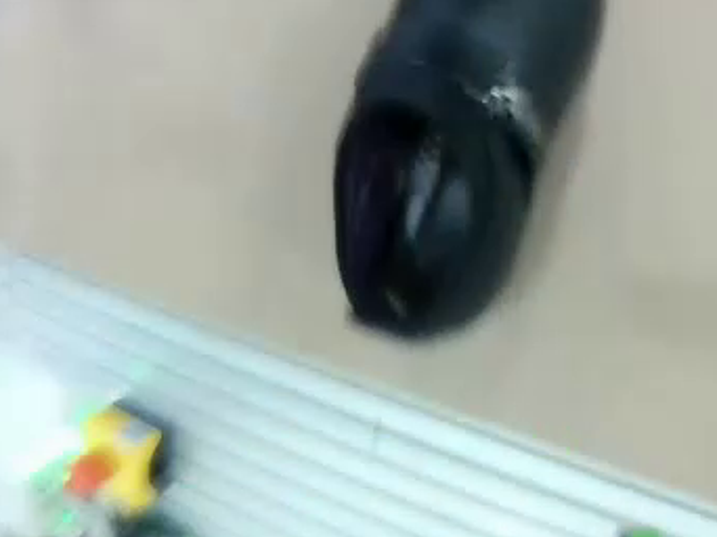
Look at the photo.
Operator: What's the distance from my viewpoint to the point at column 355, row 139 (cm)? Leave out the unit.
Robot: 31.8
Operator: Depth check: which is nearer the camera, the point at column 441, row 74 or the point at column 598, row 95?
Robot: point at column 441, row 74
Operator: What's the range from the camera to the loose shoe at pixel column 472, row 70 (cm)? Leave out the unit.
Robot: 30.1
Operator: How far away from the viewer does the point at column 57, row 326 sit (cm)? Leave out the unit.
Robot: 78.4
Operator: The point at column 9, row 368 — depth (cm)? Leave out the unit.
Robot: 82.4
